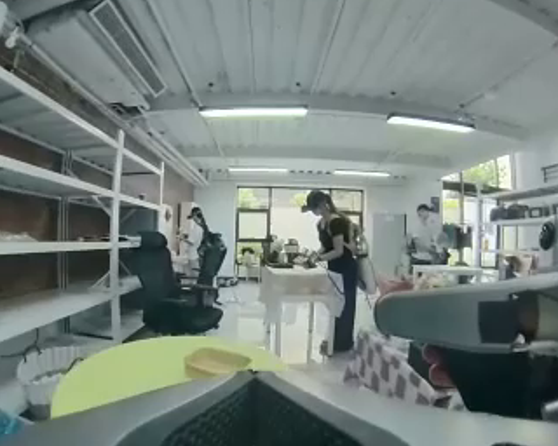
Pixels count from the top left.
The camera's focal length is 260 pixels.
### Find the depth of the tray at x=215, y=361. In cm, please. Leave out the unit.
66.8

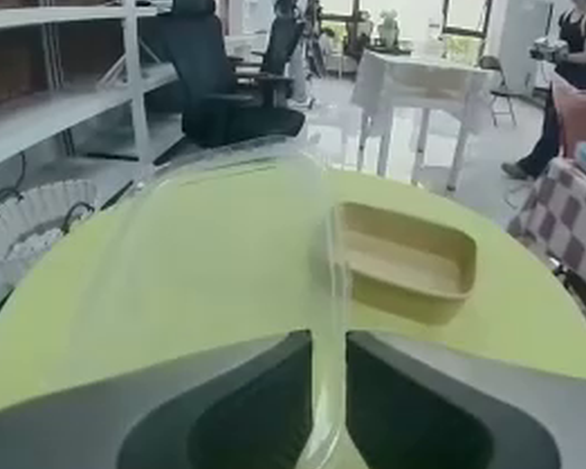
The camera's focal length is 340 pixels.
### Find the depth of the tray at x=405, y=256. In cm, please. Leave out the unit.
38.5

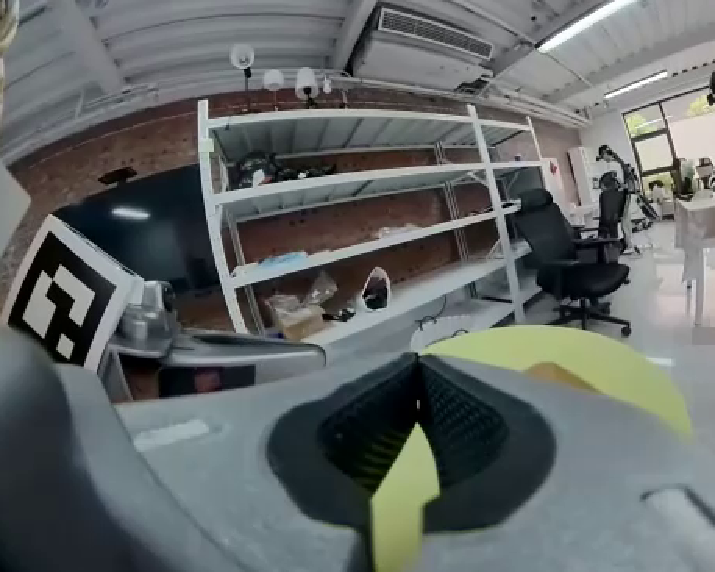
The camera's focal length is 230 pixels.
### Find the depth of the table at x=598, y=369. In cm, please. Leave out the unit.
30.6

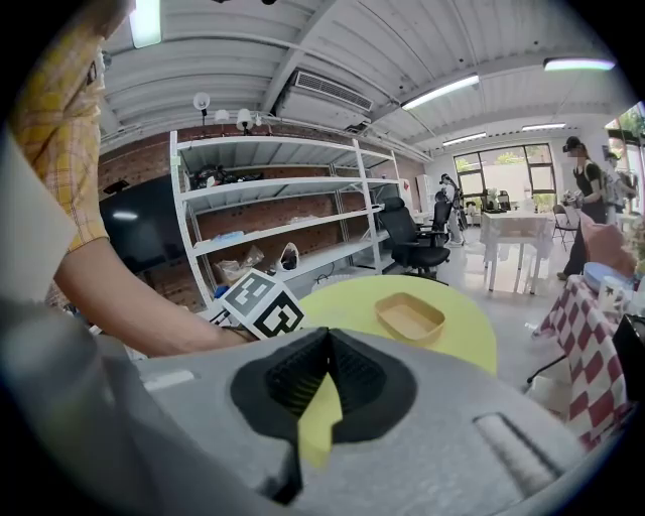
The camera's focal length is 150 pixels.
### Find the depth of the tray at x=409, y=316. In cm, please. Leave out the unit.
36.2

